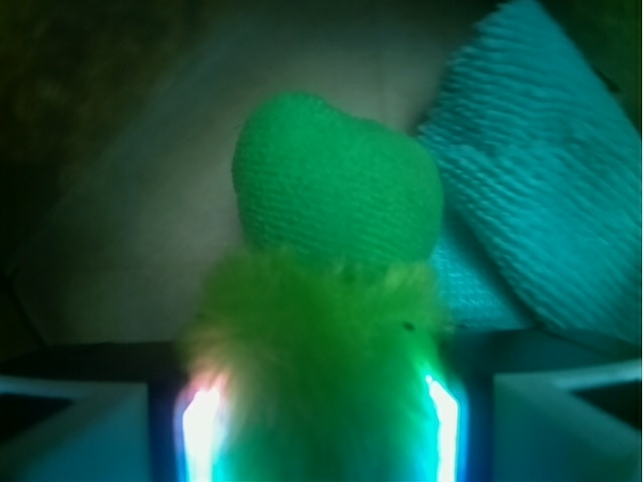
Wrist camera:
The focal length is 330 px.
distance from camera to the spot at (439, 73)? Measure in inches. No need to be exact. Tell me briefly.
About 4 inches from the camera.
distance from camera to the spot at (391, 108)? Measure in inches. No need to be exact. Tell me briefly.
About 4 inches from the camera.
